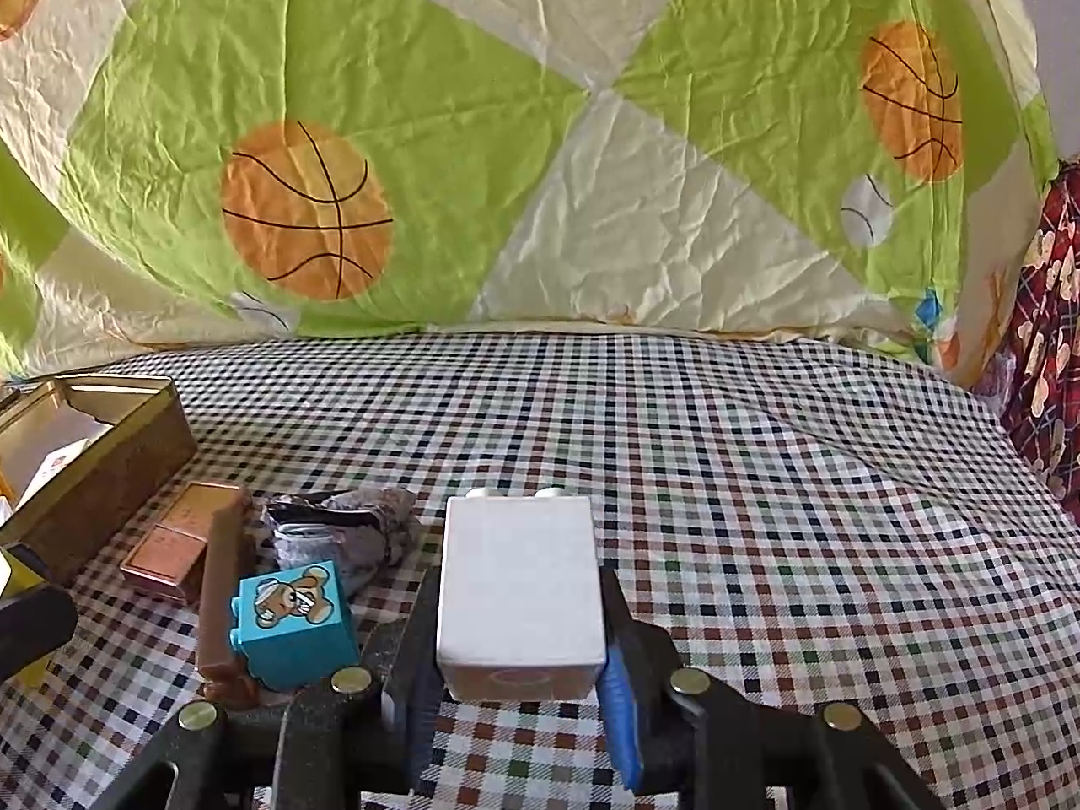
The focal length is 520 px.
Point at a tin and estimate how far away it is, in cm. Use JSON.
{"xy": [111, 449], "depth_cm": 22.8}
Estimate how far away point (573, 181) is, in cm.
35.7
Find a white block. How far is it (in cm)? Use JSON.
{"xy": [522, 593], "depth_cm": 9.6}
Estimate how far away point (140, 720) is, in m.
0.14
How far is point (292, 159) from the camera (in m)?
0.34
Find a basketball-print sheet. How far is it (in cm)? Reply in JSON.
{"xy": [423, 121], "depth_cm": 33.0}
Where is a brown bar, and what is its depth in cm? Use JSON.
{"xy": [220, 593], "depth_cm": 17.2}
